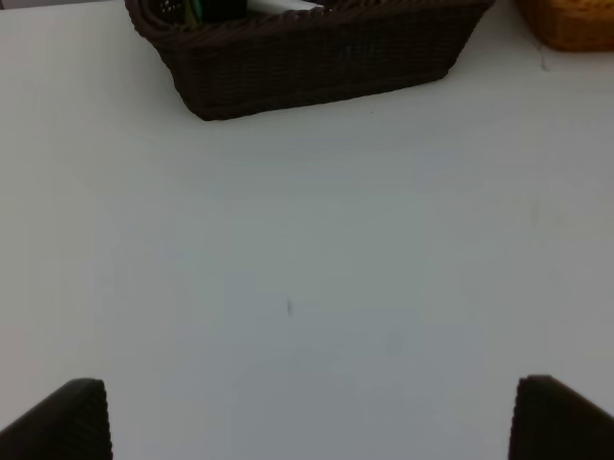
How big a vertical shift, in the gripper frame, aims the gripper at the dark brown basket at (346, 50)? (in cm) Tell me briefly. About 2.8 centimeters up.
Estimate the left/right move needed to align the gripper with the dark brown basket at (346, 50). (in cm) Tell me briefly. That's 4.0 centimeters right.
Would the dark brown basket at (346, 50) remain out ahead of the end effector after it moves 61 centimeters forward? No
